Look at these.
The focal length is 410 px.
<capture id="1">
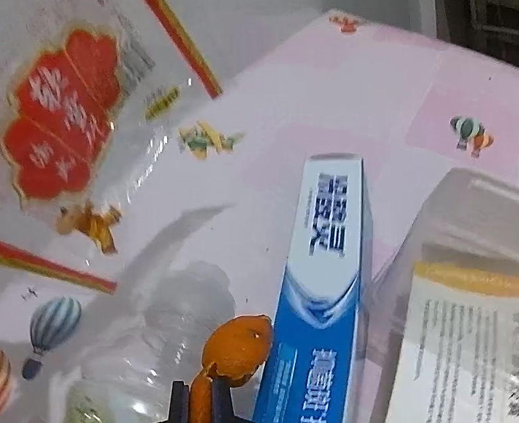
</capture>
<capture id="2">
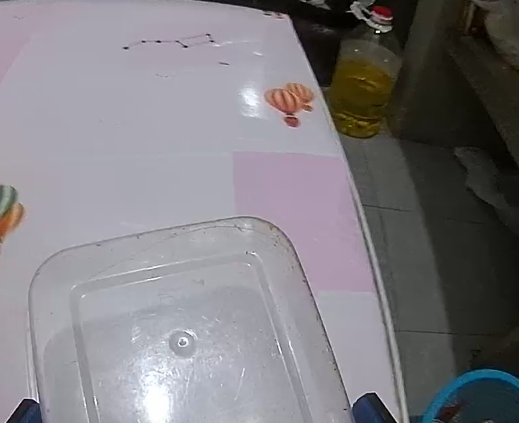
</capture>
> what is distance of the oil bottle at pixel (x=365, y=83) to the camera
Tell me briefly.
Maybe 97.2 centimeters.
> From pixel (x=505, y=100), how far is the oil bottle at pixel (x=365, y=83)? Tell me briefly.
Around 39.1 centimeters, point to point.
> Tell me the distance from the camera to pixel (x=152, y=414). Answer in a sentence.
Its depth is about 9.0 centimeters.
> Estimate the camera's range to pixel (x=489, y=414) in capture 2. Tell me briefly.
Approximately 49.0 centimeters.
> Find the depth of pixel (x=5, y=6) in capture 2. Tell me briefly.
Roughly 41.9 centimeters from the viewpoint.
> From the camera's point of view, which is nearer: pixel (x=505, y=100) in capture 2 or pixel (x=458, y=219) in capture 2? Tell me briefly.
Pixel (x=505, y=100) in capture 2.
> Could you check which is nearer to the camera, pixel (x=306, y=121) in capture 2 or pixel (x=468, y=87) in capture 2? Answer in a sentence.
The closer one is pixel (x=306, y=121) in capture 2.
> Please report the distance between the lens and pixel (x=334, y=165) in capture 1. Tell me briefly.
Maybe 22.9 centimeters.
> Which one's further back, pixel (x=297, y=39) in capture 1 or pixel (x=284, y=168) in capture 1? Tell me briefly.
Farther: pixel (x=297, y=39) in capture 1
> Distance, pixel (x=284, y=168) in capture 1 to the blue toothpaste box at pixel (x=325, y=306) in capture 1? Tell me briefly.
Just about 16.2 centimeters.
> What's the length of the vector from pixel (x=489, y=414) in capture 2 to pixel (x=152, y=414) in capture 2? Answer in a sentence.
My estimate is 59.7 centimeters.
